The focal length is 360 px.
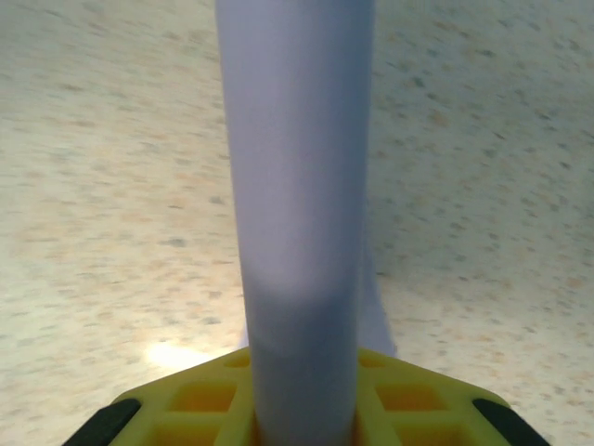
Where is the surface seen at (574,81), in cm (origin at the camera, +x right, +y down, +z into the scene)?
(10.5, -5.5, 13.7)

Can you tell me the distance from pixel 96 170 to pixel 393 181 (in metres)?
0.137

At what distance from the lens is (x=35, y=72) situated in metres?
0.175

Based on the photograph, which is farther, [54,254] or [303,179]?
[54,254]

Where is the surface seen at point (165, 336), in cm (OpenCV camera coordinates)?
(-6.1, 5.1, 16.7)

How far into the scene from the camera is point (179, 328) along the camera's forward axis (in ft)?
0.544

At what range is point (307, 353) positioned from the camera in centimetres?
5.2

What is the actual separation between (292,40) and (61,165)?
0.575 ft

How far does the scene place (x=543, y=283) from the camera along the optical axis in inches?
5.53

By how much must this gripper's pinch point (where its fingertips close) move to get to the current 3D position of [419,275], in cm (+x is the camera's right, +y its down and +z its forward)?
(4.8, -1.5, 5.5)

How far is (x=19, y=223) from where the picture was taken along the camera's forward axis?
0.178 meters

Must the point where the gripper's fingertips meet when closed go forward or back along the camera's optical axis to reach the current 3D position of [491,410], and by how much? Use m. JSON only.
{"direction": "back", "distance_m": 0.034}

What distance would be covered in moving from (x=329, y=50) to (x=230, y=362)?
64mm

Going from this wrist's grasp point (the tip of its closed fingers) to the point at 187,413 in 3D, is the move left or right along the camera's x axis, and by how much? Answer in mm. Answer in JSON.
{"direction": "left", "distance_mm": 19}

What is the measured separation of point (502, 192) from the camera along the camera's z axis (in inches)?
5.59

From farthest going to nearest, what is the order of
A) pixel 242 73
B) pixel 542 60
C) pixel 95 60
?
pixel 95 60
pixel 542 60
pixel 242 73

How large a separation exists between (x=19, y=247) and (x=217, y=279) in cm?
10.5

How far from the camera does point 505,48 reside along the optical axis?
0.461 feet

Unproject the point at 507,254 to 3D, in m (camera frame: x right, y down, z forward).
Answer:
(0.082, 0.011, 0.142)

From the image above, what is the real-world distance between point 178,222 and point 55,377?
10.2 centimetres

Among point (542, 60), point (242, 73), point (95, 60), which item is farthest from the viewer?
point (95, 60)

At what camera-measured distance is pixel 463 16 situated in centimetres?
14.3

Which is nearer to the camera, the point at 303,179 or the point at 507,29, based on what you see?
the point at 303,179

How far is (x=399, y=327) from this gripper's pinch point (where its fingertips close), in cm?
7.0

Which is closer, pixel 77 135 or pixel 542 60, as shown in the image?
pixel 542 60

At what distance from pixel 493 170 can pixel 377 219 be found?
0.161 feet

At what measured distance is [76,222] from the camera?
0.568 feet
